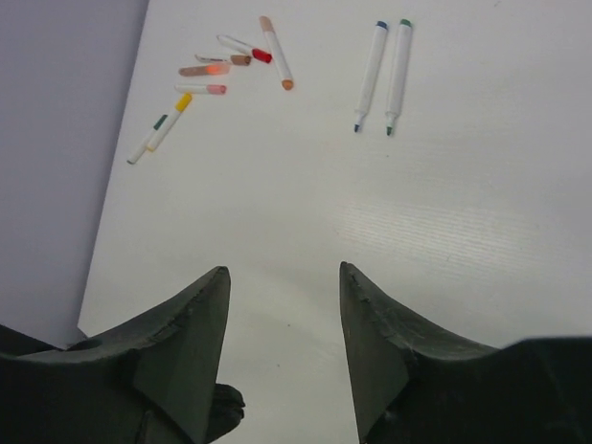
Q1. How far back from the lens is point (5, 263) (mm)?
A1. Close to 635 millimeters.

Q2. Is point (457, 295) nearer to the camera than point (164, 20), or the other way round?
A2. Point (457, 295) is nearer.

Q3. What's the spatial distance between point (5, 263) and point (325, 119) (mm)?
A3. 601 millimeters or so.

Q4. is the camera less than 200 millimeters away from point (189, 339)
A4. Yes

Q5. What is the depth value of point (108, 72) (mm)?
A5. It's 706 millimeters away.

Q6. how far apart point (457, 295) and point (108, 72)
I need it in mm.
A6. It's about 717 millimeters.

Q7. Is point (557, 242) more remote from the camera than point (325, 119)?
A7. No

